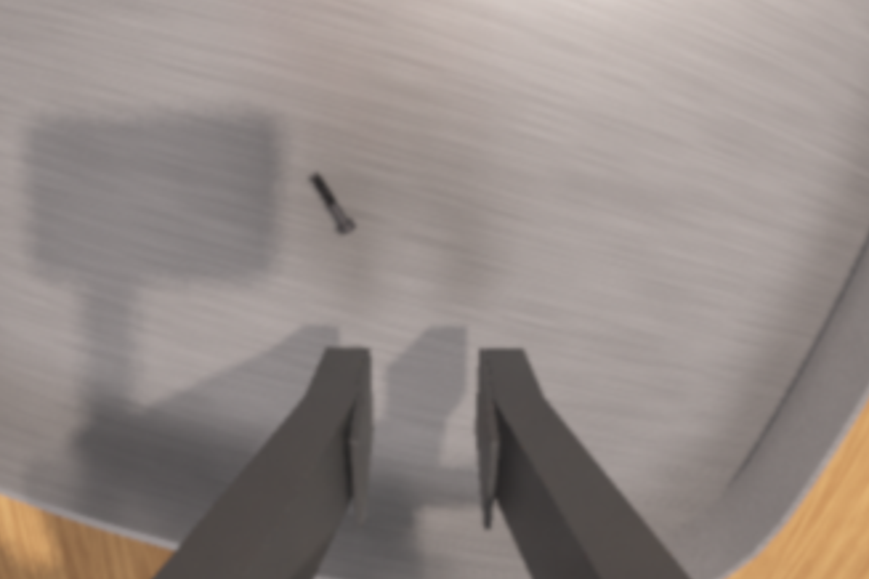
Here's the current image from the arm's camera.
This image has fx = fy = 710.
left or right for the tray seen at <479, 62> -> right
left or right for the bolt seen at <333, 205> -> left
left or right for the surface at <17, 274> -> left
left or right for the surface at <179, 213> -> left
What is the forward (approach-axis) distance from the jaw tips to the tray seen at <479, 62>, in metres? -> 0.030 metres
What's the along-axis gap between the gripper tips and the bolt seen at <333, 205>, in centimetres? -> 2.5 centimetres
